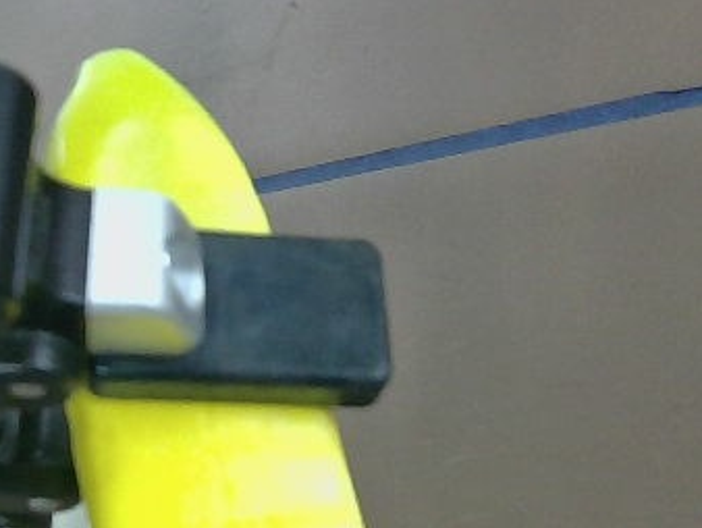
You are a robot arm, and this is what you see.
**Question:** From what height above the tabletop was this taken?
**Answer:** 0.351 m

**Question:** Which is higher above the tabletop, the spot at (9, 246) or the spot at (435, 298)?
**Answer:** the spot at (9, 246)

